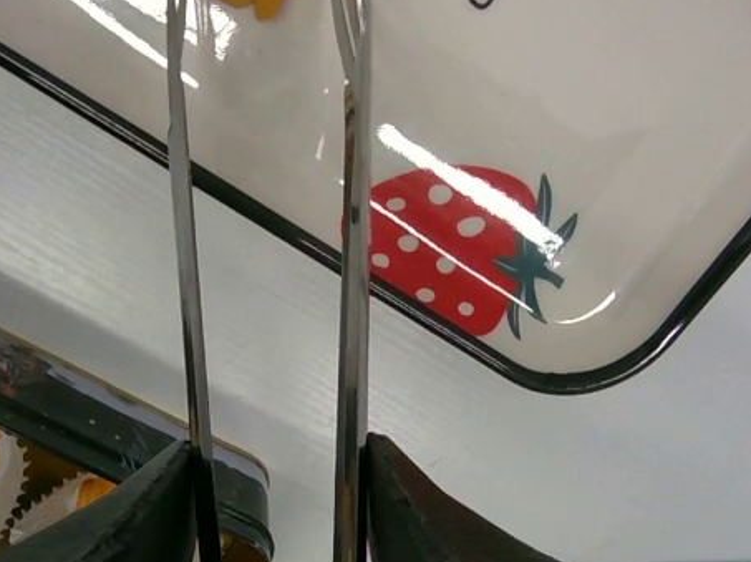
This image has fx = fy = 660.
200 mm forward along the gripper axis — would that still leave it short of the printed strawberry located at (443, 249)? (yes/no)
no

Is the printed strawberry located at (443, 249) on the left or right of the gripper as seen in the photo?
right

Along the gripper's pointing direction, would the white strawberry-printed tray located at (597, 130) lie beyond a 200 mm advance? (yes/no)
no

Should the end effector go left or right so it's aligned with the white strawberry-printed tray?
right

